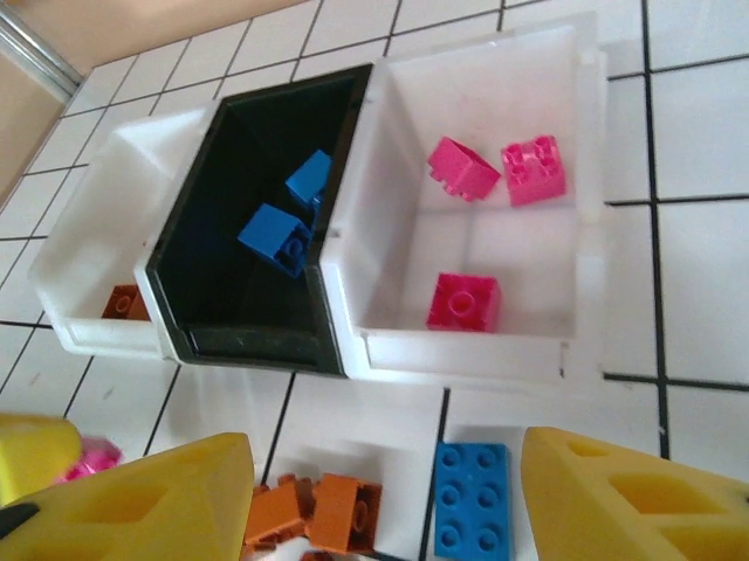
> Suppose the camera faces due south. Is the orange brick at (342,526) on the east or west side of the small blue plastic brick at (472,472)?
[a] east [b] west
[a]
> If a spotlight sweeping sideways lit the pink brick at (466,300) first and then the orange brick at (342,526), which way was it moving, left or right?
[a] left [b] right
[a]
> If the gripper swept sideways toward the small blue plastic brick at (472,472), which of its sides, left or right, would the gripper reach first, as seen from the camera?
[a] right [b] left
[b]
